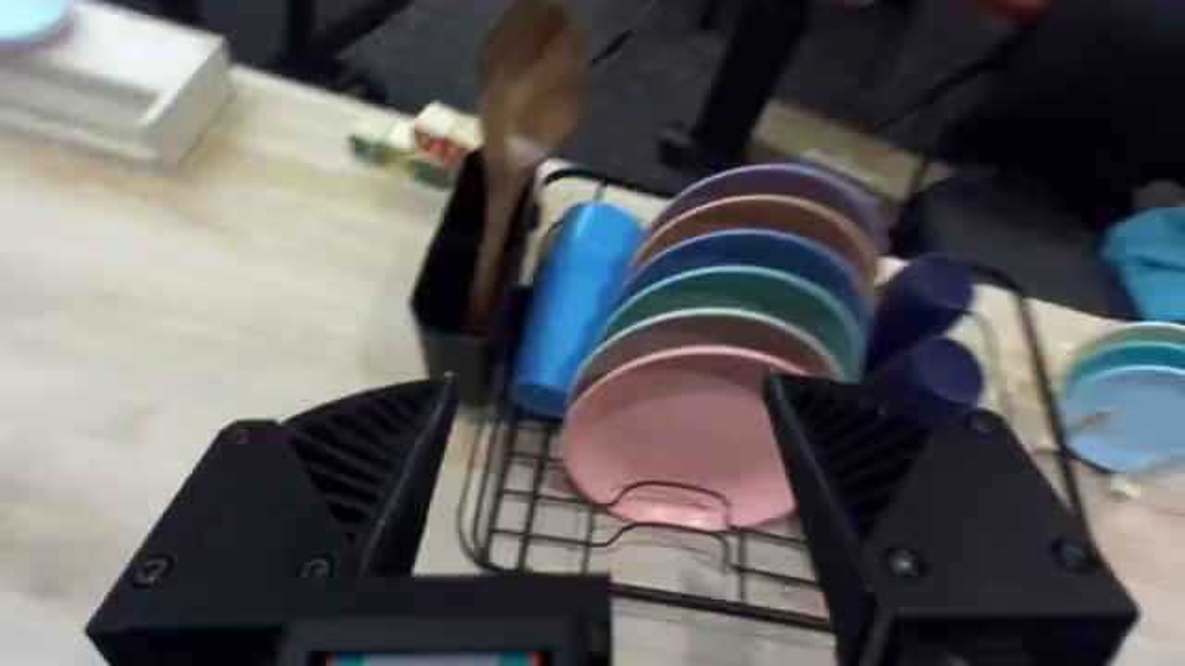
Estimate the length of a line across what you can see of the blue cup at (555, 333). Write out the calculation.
Real span ≈ 16.3 cm
Edge pixels: (523, 408), (611, 206)
Span in pixels = √((611 − 523)² + (408 − 206)²) = 220 px
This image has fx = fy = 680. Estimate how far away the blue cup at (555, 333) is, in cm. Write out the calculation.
Distance from the camera = focal length × real span ÷ span in pixels = 680 × 16.3 ÷ 220 = 50.4 cm
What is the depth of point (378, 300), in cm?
53.9
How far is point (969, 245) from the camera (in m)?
1.342
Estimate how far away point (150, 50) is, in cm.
56.0
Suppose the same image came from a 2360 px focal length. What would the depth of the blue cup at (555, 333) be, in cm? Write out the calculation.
Distance from the camera = focal length × real span ÷ span in pixels = 2360 × 16.3 ÷ 220 = 174.9 cm
